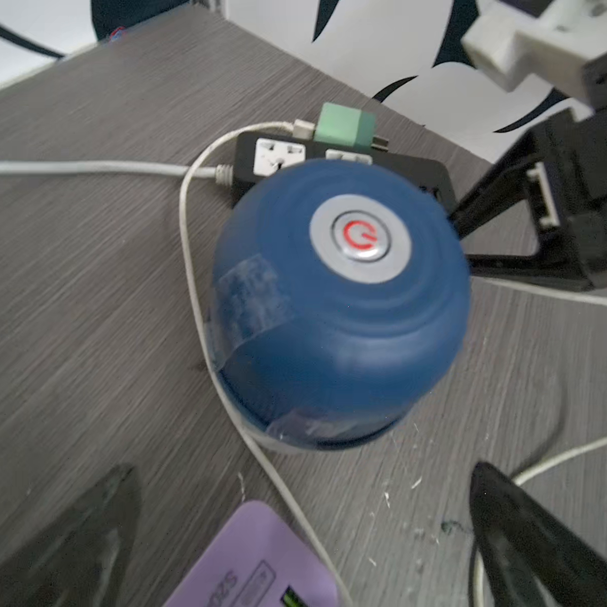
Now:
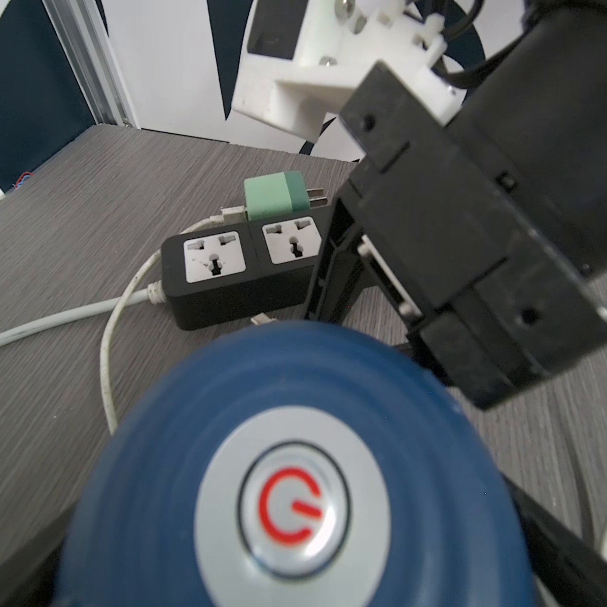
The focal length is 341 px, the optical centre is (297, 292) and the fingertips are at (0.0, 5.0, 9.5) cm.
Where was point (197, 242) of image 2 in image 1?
[268, 143]
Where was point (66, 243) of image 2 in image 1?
[150, 106]
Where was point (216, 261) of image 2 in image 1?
[281, 165]
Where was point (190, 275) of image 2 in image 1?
[257, 168]
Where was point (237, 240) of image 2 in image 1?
[303, 153]
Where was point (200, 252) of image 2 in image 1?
[269, 152]
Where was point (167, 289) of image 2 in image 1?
[237, 173]
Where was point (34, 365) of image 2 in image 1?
[112, 197]
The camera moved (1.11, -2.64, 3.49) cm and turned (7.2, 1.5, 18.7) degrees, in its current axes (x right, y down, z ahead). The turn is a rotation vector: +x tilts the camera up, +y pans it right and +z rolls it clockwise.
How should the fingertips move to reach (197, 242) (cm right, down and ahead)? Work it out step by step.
Match in image 1: (268, 143)
Lens distortion: small, but non-square pixels can throw off triangulation
Estimated depth ≈ 21.2 cm
Right of the camera ≈ -6.2 cm
Down from the camera ≈ -2.9 cm
Offset = (right, down, depth) - fingertips = (-6.2, -2.9, 21.2) - (0.0, 5.0, 9.5) = (-6.2, -7.9, 11.7) cm
Is that point where the fingertips would close? no
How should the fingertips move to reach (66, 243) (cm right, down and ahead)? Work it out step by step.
Match in image 1: (150, 106)
Lens distortion: small, but non-square pixels can throw off triangulation
Estimated depth ≈ 26.3 cm
Right of the camera ≈ -17.9 cm
Down from the camera ≈ -3.5 cm
Offset = (right, down, depth) - fingertips = (-17.9, -3.5, 26.3) - (0.0, 5.0, 9.5) = (-17.9, -8.5, 16.8) cm
Is that point where the fingertips would close? no
